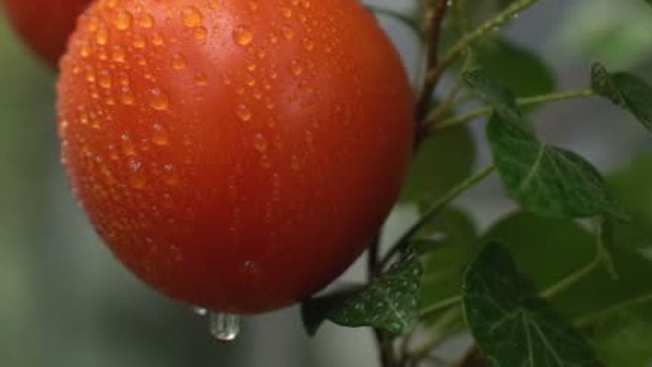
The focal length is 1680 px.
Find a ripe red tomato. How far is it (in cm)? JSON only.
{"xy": [234, 129], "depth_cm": 35.3}
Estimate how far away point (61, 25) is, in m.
0.42
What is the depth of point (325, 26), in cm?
36.3
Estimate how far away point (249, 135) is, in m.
0.35
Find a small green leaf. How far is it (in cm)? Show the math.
Location: (546, 173)
Endpoints: (485, 131), (623, 219)
Span in the image = √((623 - 485)² + (219 - 131)²) = 164 px
Real span ≈ 3.3 cm
Distance = focal length · real span / span in the image = 1680 · 3.3 / 164 = 33.8 cm
